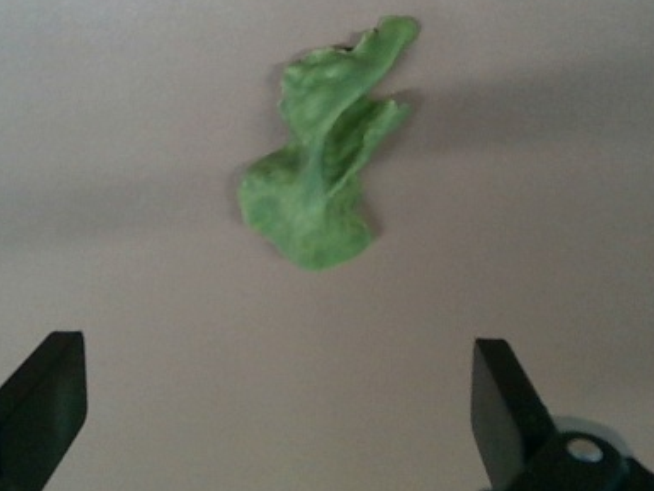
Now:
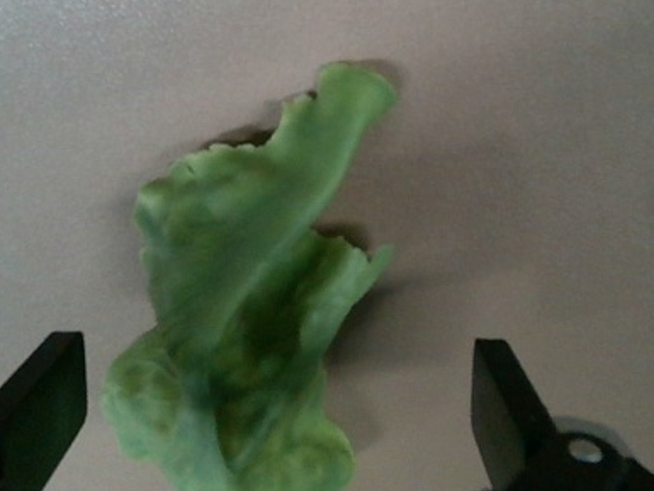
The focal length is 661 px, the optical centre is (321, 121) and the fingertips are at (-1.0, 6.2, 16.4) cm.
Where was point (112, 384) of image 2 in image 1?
[252, 174]
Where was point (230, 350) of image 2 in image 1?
[326, 146]
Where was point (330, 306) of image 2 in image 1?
[379, 126]
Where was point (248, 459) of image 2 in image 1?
[328, 205]
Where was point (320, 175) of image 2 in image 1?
[380, 62]
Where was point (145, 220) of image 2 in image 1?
[289, 80]
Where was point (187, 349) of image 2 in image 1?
[308, 140]
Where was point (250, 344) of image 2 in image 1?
[336, 144]
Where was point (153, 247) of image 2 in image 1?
[294, 92]
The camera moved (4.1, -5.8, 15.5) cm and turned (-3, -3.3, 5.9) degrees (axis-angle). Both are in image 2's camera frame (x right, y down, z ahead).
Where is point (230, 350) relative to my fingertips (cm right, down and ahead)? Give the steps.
Match in image 1: (326, 146)
Lens distortion: small
With the camera's turn undone = (326, 146) rotated by (3, 3.3, -5.9) degrees = (365, 109)
Disparity in y = 109 - 350 = -241 px
Pixels from centre = 109 - 121 = -12 px
Depth = (focal length * move down - pixels from centre * move ahead) / disparity = (661 * (-5.8) - (-12) * 15.5) / (-241) = (-3833.8 - (-186)) / (-241) = -3647.8 / (-241) = 15.1 cm
Right of the camera = (x - centre x) * depth / focal length = (230 - 321) * 15.1 / 661 = -2.1 cm
Down from the camera = (y - centre y) * depth / focal length = (350 - 121) * 15.1 / 661 = 5.2 cm
Offset = (right, down, depth) - fingertips = (-2.1, 5.2, 15.1) - (-1.0, 6.2, 16.4) = (-1.1, -1.0, -1.3) cm
Between the fingers? maybe
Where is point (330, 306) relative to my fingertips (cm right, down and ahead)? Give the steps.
Match in image 1: (379, 126)
Lens distortion: small
With the camera's turn undone = (379, 126) rotated by (3, 3.3, -5.9) degrees = (416, 83)
Disparity in y = 83 - 306 = -223 px
Pixels from centre = 83 - 121 = -38 px
Depth = (focal length * move down - pixels from centre * move ahead) / disparity = (661 * (-5.8) - (-38) * 15.5) / (-223) = (-3833.8 - (-589)) / (-223) = -3244.8 / (-223) = 14.6 cm
Right of the camera = (x - centre x) * depth / focal length = (330 - 321) * 14.6 / 661 = 0.2 cm
Down from the camera = (y - centre y) * depth / focal length = (306 - 121) * 14.6 / 661 = 4.1 cm
Offset = (right, down, depth) - fingertips = (0.2, 4.1, 14.6) - (-1.0, 6.2, 16.4) = (1.2, -2.1, -1.8) cm
Between the fingers? no
